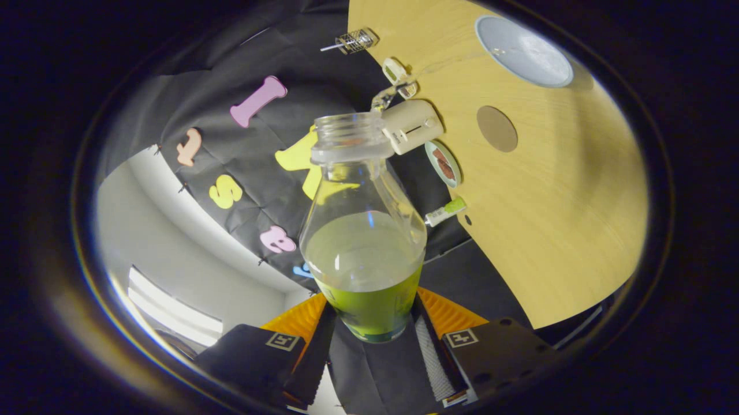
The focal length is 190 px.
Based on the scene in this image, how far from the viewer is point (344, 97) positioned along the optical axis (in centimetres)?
59.2

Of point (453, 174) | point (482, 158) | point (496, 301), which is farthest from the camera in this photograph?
point (496, 301)

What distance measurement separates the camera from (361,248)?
73 millimetres

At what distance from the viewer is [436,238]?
109.3 centimetres

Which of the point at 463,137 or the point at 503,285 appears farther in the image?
the point at 503,285

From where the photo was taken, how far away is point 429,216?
0.692 m

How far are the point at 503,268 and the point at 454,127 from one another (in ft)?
2.135

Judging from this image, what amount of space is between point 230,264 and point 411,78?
1983 mm

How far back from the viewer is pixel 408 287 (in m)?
0.088

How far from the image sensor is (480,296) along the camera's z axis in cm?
79.6

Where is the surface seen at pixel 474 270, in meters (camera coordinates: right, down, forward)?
(0.583, 0.396, 0.927)

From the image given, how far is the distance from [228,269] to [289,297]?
0.755 meters

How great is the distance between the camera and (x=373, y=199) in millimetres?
75

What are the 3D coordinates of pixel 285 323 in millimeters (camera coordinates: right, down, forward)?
(-51, 74, 78)

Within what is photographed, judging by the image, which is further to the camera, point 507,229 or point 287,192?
point 287,192

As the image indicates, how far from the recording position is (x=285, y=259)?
1147 mm

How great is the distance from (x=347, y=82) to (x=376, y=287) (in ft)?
2.568

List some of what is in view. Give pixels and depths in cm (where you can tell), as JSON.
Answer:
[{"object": "round brown coaster", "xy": [497, 128], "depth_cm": 25.8}, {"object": "wire holder", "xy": [355, 40]}, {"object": "large pale plate", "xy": [523, 51]}, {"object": "wooden table", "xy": [566, 219]}, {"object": "green-capped tube", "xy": [446, 211], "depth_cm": 66.8}]
